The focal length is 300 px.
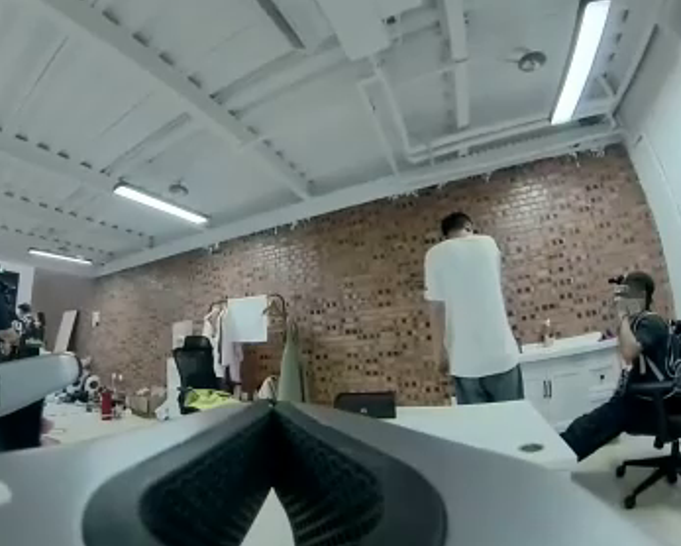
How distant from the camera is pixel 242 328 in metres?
2.942

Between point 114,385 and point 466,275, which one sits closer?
point 466,275

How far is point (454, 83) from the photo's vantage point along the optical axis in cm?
200.1

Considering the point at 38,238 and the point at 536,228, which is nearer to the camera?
the point at 536,228

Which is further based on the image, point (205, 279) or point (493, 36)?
point (205, 279)

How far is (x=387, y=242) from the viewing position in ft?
9.869

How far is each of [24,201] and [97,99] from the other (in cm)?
253.4

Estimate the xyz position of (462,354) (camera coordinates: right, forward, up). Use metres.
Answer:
(0.662, 1.577, -0.435)

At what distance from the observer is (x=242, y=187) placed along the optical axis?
3.295 metres

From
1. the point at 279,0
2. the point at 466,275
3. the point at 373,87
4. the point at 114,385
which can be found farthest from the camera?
the point at 114,385

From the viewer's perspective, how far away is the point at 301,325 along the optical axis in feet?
10.446

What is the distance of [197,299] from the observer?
12.415ft

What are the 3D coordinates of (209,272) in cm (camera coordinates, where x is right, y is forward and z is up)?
(-179.4, 378.9, 0.3)

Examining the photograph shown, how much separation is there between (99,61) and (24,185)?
2.408 m

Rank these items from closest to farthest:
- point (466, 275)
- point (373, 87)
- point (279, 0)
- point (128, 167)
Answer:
point (279, 0) → point (466, 275) → point (373, 87) → point (128, 167)

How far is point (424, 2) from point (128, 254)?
220.61 inches

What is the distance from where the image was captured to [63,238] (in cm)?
373.3

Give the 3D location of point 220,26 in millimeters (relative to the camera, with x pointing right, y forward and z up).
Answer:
(-641, 1326, 1467)

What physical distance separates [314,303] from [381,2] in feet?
8.687

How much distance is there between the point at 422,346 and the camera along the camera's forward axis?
2.737m

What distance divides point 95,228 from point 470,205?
508.1cm

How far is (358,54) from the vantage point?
1427 mm

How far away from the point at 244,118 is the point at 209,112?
40.2cm
